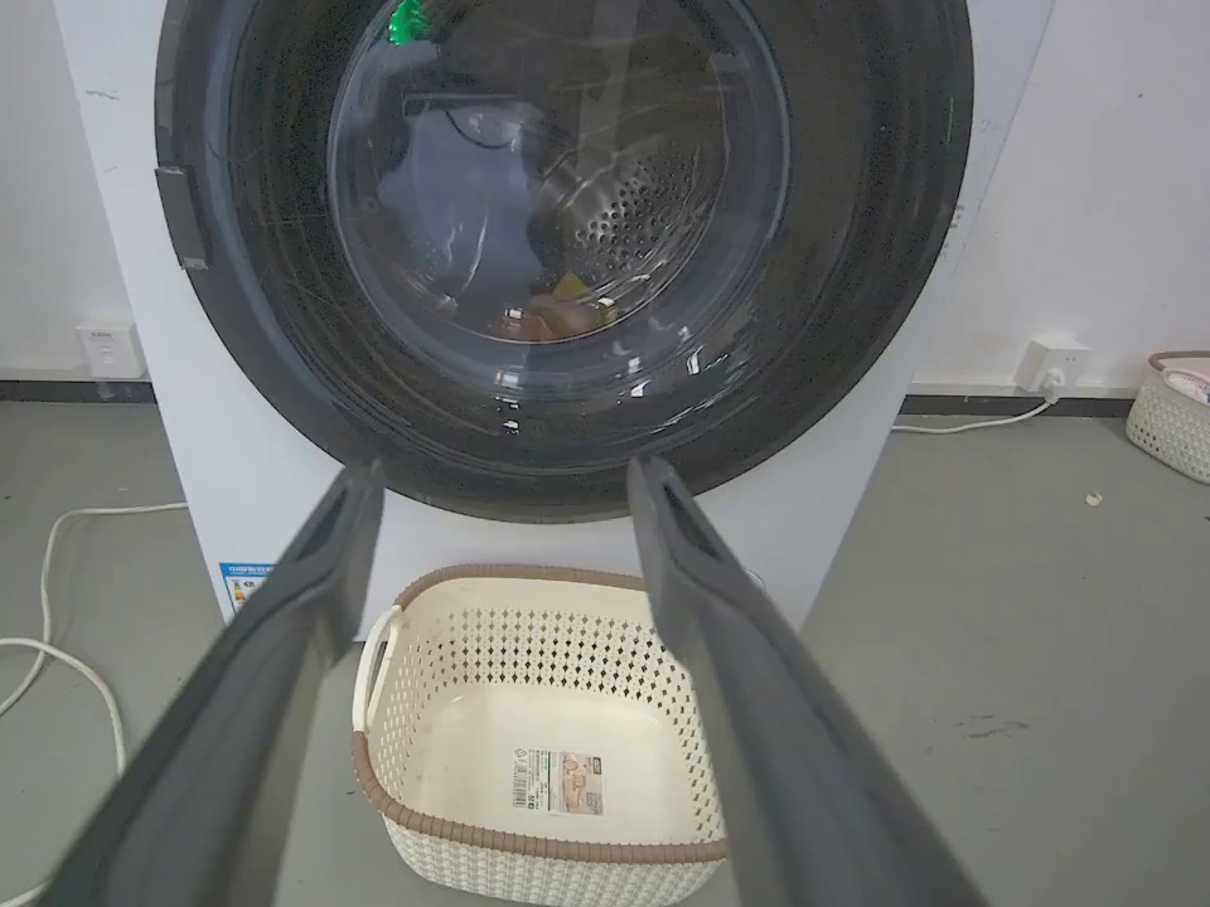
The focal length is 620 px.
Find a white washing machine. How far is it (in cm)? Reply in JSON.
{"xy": [536, 237], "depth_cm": 46.9}
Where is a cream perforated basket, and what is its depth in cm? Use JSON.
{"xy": [531, 682], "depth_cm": 64.2}
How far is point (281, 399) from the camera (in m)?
0.46
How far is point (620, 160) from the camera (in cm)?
43.9
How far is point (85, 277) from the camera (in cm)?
102.0
